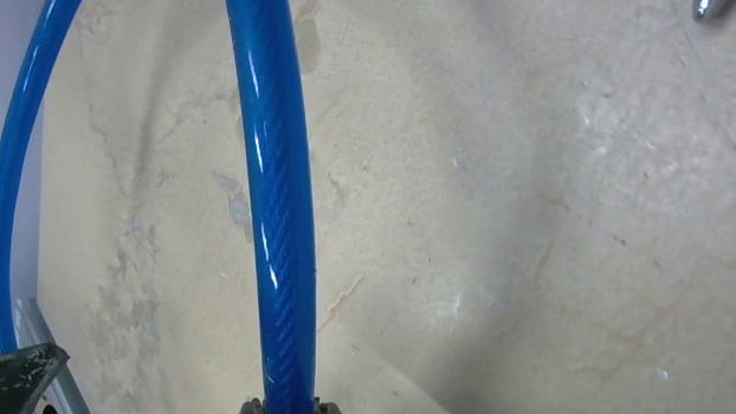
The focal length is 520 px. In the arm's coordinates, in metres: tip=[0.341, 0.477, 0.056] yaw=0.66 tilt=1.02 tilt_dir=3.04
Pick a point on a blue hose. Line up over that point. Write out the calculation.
Blue hose: pixel (277, 157)
Going straight down, the gripper lands at: (381, 349)
Gap right in the image: about 0.033 m (measured parallel to the ground, though from here the point appears left of the landing spot)
Gap up in the image: about 0.058 m
Image right, in the arm's axes = (cos(yaw), sin(yaw)) = (cos(0.66), sin(0.66)) = (0.790, 0.613)
Image up, in the arm's axes = (-sin(yaw), cos(yaw)) = (-0.613, 0.790)
Move = gap right * image right + gap up * image up = 0.033 * (0.790, 0.613) + 0.058 * (-0.613, 0.790) = (-0.009, 0.066) m
Goal = tip + move = (0.341, 0.477) + (-0.009, 0.066) = (0.332, 0.543) m
Distance to move = sqrt((-0.009)^2 + 0.066^2) = 0.067 m
Lined up to begin with (within 0.02 m)? 0.067 >= 0.02, so no
